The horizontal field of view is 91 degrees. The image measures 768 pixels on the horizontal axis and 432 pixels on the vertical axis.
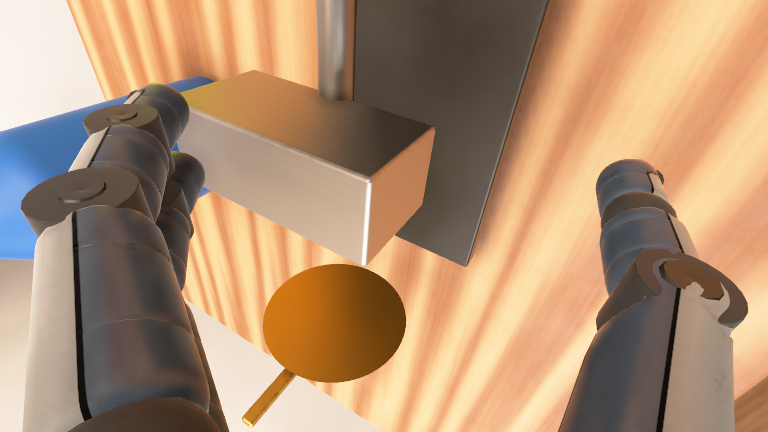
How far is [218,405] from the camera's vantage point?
70 millimetres

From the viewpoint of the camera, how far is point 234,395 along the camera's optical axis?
4.155 feet

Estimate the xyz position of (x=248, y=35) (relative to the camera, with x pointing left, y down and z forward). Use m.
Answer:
(0.111, -0.148, 0.311)

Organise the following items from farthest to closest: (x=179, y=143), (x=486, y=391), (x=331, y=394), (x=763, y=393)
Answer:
(x=763, y=393)
(x=331, y=394)
(x=486, y=391)
(x=179, y=143)

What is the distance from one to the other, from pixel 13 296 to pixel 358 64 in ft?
6.438

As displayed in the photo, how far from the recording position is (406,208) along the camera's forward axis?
0.157 meters

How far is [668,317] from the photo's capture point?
0.222 ft

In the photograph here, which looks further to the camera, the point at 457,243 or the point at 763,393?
the point at 763,393

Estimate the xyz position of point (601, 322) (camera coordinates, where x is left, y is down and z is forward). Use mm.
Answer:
(-51, 25, 88)

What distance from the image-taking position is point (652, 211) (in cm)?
9.6

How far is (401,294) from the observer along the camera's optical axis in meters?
0.381

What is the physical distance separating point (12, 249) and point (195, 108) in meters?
0.211

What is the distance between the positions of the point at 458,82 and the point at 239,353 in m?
1.424

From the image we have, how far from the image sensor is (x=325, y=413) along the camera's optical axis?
1244mm

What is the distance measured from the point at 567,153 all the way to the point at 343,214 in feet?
0.533

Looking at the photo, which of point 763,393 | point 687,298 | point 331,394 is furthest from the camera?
point 763,393

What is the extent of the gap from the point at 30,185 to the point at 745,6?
0.391 metres

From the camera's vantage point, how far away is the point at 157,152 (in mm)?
90

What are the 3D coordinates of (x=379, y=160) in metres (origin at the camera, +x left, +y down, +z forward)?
(0.002, -0.019, 0.127)

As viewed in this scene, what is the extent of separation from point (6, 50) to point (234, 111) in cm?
134.5

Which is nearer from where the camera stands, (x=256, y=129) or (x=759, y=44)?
(x=256, y=129)

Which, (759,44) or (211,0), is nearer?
(759,44)

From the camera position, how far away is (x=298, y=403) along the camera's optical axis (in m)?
1.263
